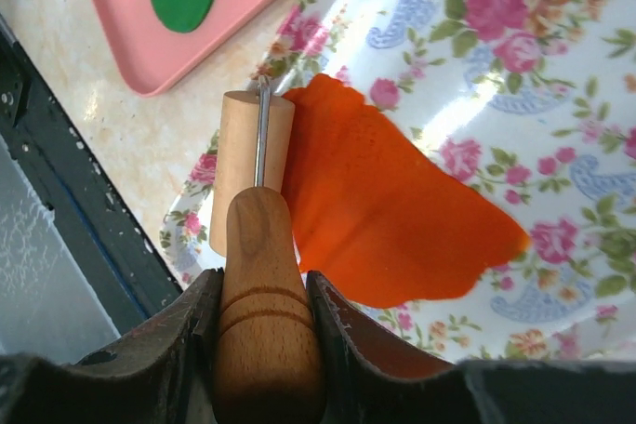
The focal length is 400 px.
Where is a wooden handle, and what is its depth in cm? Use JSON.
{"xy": [270, 392], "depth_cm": 9.3}
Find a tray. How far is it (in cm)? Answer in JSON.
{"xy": [522, 86], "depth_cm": 16.9}
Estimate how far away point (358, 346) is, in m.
0.081
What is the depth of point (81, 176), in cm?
40.0
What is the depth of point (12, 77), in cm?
42.2
